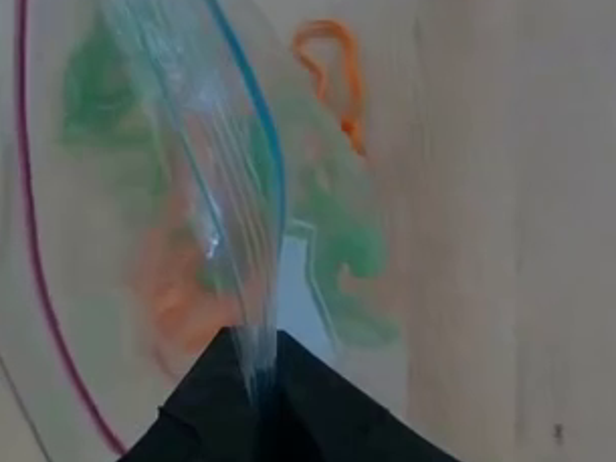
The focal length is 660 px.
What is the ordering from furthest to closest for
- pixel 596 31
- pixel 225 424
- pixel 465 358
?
pixel 596 31 → pixel 465 358 → pixel 225 424

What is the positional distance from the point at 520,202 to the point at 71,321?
0.714 feet

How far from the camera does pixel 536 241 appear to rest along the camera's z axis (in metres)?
0.30

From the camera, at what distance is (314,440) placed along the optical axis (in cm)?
6.7

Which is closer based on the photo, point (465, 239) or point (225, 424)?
point (225, 424)

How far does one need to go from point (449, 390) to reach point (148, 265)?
0.489 ft

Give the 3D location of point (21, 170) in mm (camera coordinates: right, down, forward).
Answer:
(-157, -33, 336)

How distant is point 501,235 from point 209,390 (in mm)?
246

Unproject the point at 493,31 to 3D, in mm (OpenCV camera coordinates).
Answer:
(83, -92, 323)

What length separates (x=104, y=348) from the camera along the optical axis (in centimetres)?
31.2

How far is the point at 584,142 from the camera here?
1.011 feet

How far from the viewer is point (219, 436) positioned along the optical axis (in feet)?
0.21

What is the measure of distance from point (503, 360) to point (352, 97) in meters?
0.14

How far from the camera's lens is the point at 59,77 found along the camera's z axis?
34.5 centimetres

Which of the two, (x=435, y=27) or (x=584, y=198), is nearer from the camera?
(x=584, y=198)

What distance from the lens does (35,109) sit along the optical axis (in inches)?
13.50

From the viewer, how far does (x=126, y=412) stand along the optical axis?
0.997 ft

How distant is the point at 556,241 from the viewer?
301 millimetres

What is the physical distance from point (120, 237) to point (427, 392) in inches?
6.38

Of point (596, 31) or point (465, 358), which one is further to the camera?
point (596, 31)

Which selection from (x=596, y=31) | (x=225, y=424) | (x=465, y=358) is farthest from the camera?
(x=596, y=31)

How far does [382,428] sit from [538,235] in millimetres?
249

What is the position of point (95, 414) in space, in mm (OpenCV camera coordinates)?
(-103, 90, 305)
